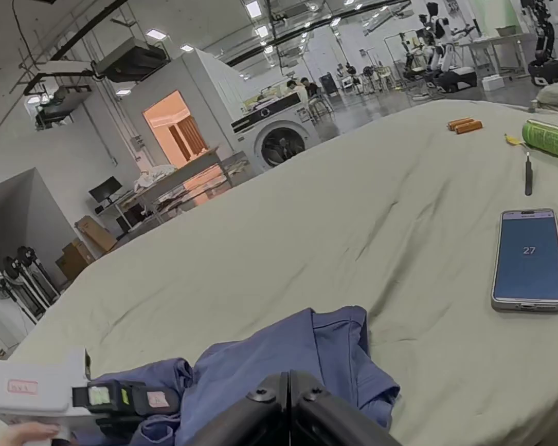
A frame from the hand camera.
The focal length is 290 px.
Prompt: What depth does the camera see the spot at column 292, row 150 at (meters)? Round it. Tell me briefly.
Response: The z-distance from the camera to the spot at column 292, row 150 is 2.4 metres.

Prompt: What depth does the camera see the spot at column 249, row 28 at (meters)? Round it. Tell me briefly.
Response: The z-distance from the camera to the spot at column 249, row 28 is 7.6 metres.

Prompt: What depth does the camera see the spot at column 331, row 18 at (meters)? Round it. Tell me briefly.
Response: The z-distance from the camera to the spot at column 331, row 18 is 7.0 metres.

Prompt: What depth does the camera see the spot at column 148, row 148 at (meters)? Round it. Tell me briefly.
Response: The z-distance from the camera to the spot at column 148, row 148 is 7.1 metres.

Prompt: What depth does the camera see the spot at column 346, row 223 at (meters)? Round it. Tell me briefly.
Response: The z-distance from the camera to the spot at column 346, row 223 is 0.5 metres.

